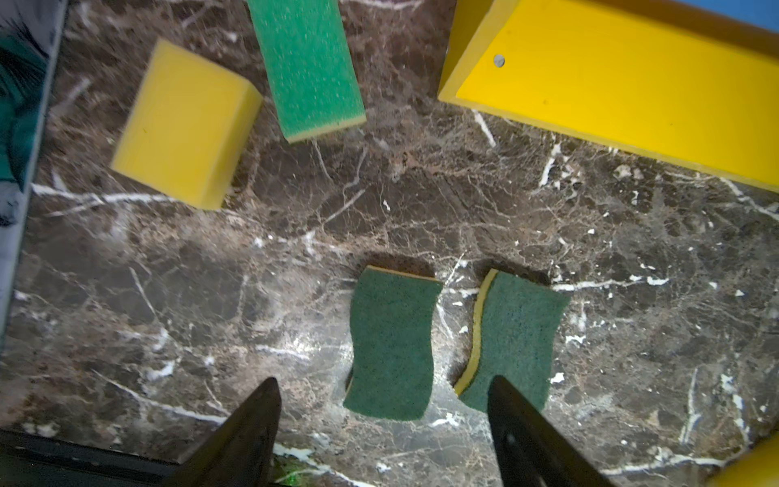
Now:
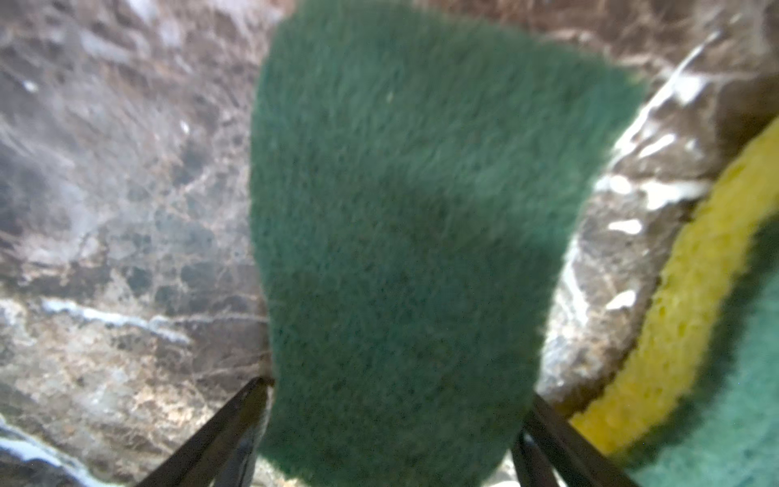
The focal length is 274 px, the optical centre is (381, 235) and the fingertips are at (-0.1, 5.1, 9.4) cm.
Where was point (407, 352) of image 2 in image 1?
[393, 356]
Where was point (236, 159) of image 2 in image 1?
[333, 291]
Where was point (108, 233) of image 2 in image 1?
[286, 317]
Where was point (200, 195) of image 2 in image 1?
[320, 302]
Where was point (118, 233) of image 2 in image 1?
[290, 317]
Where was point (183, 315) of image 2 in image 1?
[308, 348]
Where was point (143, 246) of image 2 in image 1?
[298, 321]
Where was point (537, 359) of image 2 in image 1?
[432, 356]
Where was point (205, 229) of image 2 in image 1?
[320, 314]
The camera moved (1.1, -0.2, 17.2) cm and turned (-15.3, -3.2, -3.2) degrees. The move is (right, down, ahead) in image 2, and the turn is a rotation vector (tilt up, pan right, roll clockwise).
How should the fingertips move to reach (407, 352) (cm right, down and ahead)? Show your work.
Match in image 1: (393, 356)
Lens distortion: small, but non-square pixels can throw off triangulation
Depth ≈ 8.5 cm
Right of the camera ≈ 0.8 cm
Down from the camera ≈ 3.4 cm
From the fingertips = (right, down, depth) − fingertips = (0.8, 3.4, 8.5) − (-0.1, 5.1, 9.4) = (0.9, -1.7, -0.9) cm
If I closed now, would that point be between the fingertips? no
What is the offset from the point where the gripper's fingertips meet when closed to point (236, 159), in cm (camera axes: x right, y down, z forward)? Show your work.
Match in image 1: (333, 291)
Lens distortion: small
With the camera's turn undone = (333, 291) rotated by (15.3, 3.2, 3.2) degrees = (348, 215)
Shift in x = 348 − 236 = 112 px
Pixels from centre = 348 − 381 = -33 px
Depth = (focal length × move right − pixels from centre × move ahead) / shift = (274 × 1.1 − (-33) × 17.2) / 112 = (301.4 − (-567.6)) / 112 = 869 / 112 = 7.8 cm
Right of the camera ≈ -4.1 cm
Down from the camera ≈ -2.0 cm
From the fingertips = (right, down, depth) − fingertips = (-4.1, -2.0, 7.8) − (-0.1, 5.1, 9.4) = (-4.0, -7.1, -1.6) cm
If I closed now, would that point be between the fingertips? no
